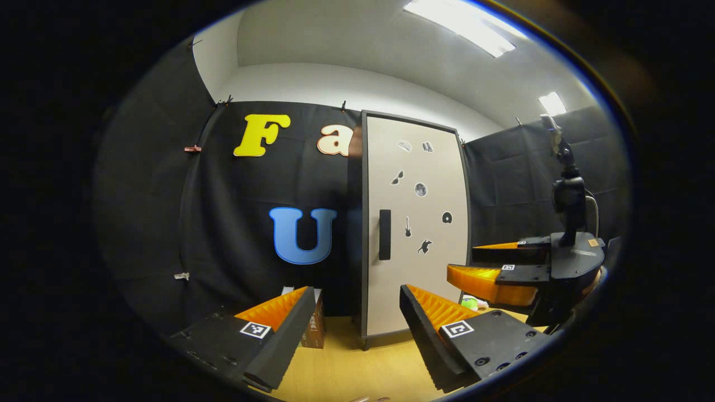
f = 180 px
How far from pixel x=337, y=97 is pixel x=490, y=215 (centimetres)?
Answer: 145.7cm
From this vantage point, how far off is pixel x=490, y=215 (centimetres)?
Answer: 101.4cm
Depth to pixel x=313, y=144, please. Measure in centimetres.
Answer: 94.2cm
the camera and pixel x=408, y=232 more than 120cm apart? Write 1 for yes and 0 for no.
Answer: 0
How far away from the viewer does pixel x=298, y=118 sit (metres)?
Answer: 0.929m
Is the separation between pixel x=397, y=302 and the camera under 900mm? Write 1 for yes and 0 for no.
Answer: 1
